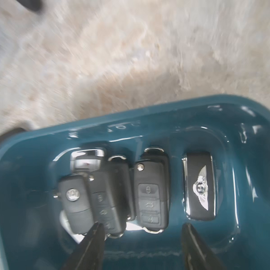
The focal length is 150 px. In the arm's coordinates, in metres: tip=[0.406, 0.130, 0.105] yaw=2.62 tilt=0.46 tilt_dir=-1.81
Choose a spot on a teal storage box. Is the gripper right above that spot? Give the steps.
Teal storage box: at (165, 112)
Where the gripper would land: (151, 194)
Gap right in the image ≈ 0.013 m
Gap up in the image ≈ 0.070 m
Image right, in the arm's axes = (cos(yaw), sin(yaw)) = (cos(2.62), sin(2.62)) = (-0.867, 0.498)
Image up, in the arm's axes = (-sin(yaw), cos(yaw)) = (-0.498, -0.867)
Move = gap right × image right + gap up × image up = 0.013 × (-0.867, 0.498) + 0.070 × (-0.498, -0.867) = (-0.046, -0.054) m
Target = tip + move = (0.406, 0.130) + (-0.046, -0.054) = (0.360, 0.076) m
Distance to move = √((-0.046)² + (-0.054)²) = 0.071 m
Lined up (within 0.02 m)? 0.071 ≥ 0.02, so no
